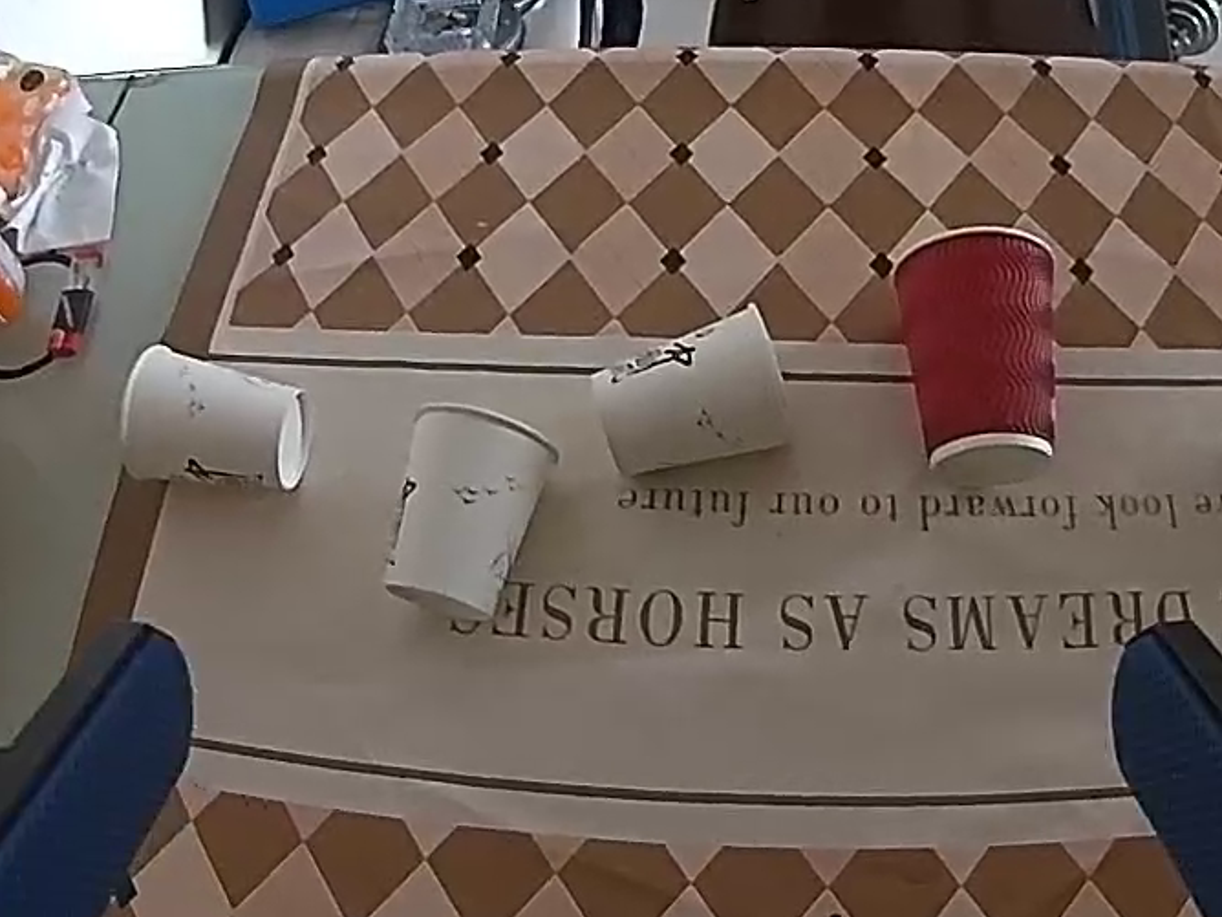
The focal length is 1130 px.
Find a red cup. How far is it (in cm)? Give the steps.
Position in the image: (977, 293)
Edges: (908, 350), (1055, 341)
Apparent span = sqrt((1055 - 908)^2 + (350 - 341)^2) = 147 px
Physical span ≈ 7.5 cm
Distance = focal length * physical span / apparent span = 1130 * 7.5 / 147 = 57.7 cm
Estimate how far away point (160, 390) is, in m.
0.552
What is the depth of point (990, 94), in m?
0.730
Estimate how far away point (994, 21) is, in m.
1.272
